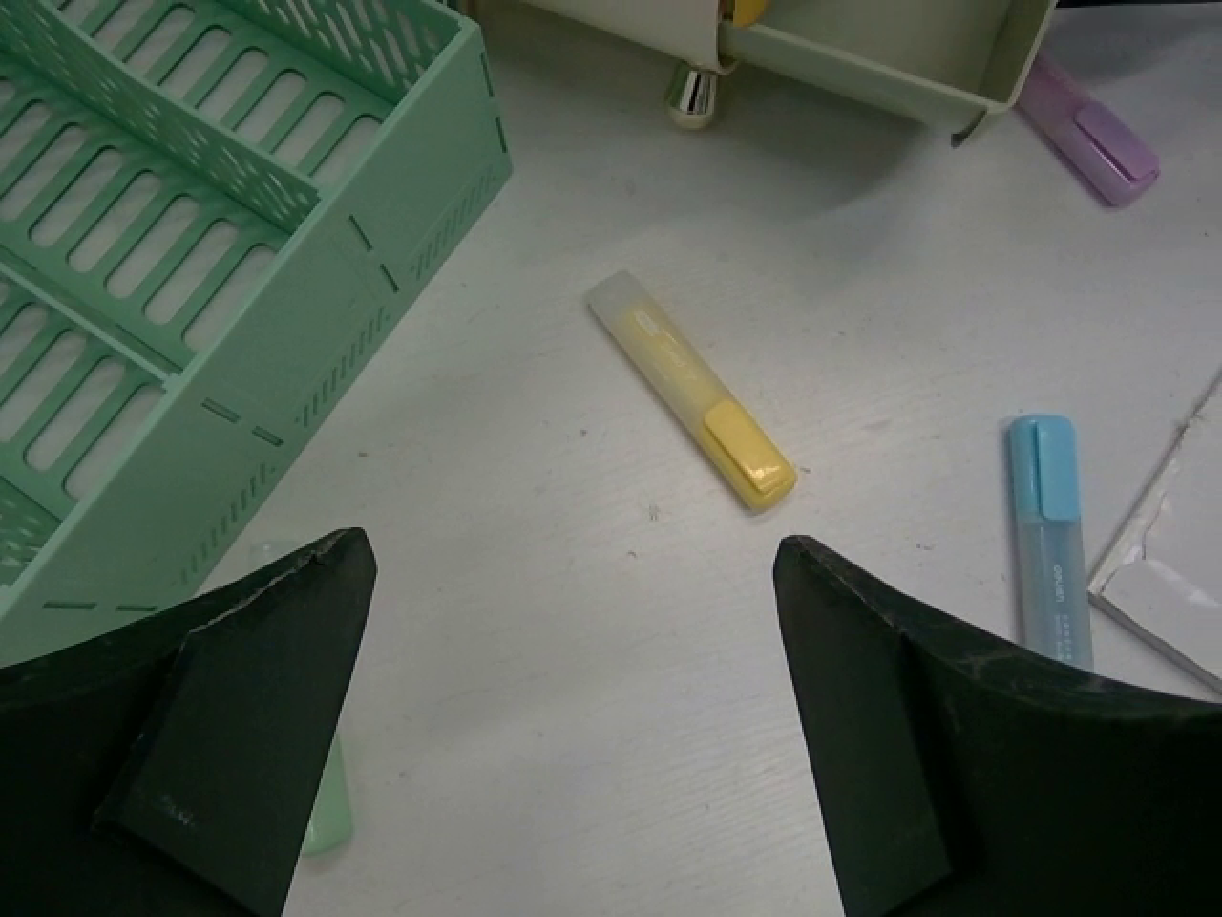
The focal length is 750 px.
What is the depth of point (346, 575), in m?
0.137
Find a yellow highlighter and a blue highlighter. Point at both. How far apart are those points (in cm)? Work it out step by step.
Yellow highlighter: at (690, 415), depth ≈ 30.9 cm
Blue highlighter: at (1049, 535), depth ≈ 29.2 cm
Gap across the image ≈ 14.7 cm
Depth gap = 30.9 − 29.2 = 1.7 cm
Total distance = √(gap across the image² + depth gap²) = √(14.7² + 1.7²) = 14.8 cm
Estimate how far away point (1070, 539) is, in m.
0.291
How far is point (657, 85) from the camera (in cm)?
35.7
